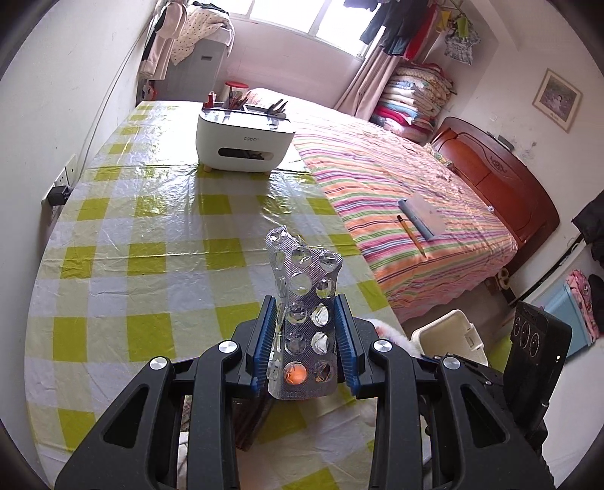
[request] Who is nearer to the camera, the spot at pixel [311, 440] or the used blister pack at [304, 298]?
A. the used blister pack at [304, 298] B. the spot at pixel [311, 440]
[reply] A
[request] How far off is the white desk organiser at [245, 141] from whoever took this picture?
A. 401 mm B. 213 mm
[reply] A
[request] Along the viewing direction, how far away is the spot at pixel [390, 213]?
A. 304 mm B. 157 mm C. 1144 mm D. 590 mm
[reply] D
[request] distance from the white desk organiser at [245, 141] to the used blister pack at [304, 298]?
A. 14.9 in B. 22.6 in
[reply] A
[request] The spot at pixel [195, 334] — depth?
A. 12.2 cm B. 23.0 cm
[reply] B
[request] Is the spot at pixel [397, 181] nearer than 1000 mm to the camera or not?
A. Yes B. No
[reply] A
